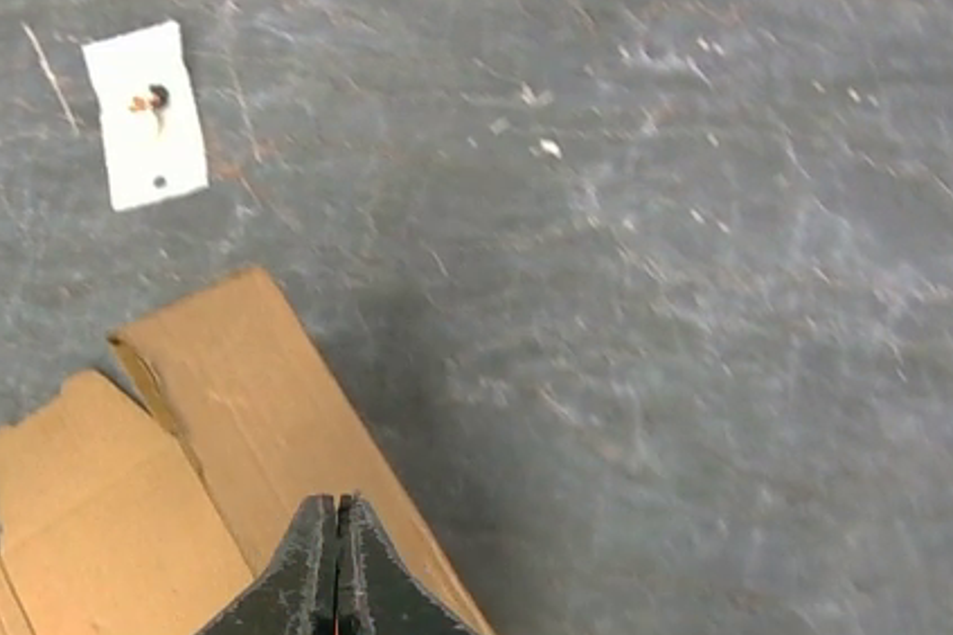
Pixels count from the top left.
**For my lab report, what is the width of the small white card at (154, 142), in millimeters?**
Roughly 43mm

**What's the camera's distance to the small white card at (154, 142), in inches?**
Roughly 15.4in

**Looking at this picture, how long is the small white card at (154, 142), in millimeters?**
Roughly 77mm

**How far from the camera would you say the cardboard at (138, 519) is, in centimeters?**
Roughly 35.6cm

